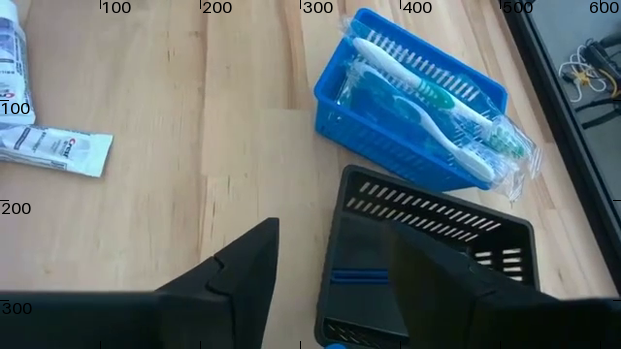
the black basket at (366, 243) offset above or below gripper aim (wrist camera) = Down by 8.3cm.
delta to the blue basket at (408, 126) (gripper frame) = Right by 7.5cm, then up by 0.1cm, then forward by 17.0cm.
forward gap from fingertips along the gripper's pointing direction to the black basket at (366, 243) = 12.2cm.
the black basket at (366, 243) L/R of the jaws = Right.
